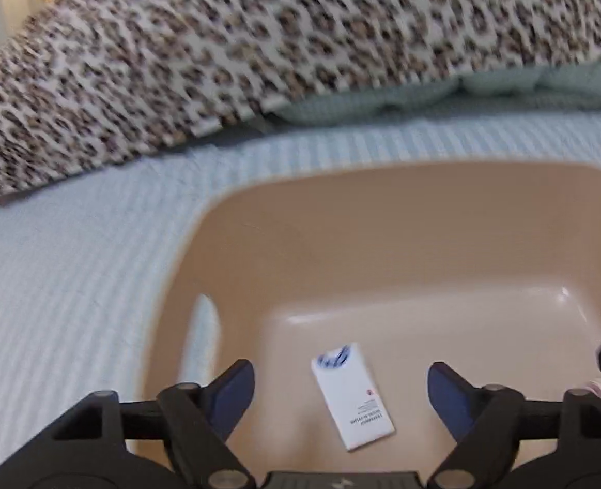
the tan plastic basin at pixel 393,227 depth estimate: 25.3 cm
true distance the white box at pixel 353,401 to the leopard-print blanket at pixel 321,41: 41.4 cm
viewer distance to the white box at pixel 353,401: 22.5 cm
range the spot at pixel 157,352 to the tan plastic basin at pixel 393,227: 16.9 cm
